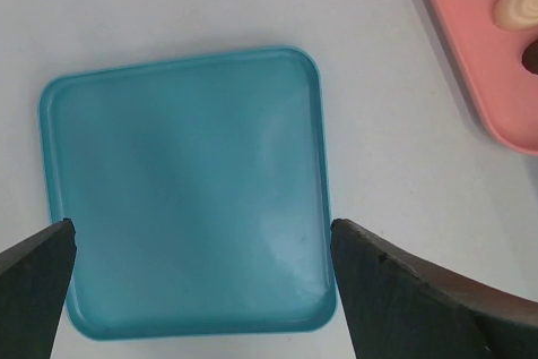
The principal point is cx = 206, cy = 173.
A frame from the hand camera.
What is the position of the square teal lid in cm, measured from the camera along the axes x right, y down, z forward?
(-1.4, -0.6, 29.4)
